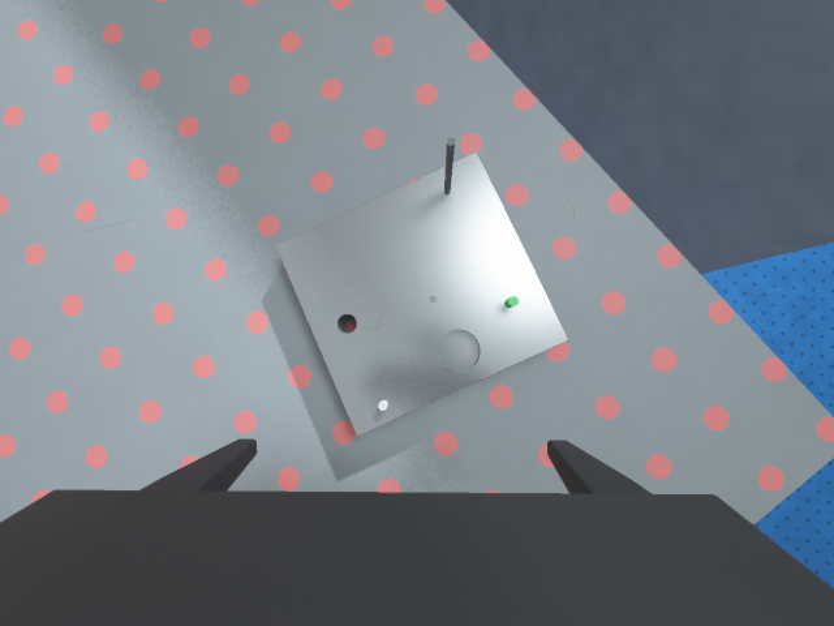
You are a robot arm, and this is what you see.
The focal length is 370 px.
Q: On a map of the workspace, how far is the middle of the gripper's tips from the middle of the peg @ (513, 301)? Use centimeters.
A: 9
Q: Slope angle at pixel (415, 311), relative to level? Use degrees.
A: 0
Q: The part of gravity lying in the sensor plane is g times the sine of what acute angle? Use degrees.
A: 5
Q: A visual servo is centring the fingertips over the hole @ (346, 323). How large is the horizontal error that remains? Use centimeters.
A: 7
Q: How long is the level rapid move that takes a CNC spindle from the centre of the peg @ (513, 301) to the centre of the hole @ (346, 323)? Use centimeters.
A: 11
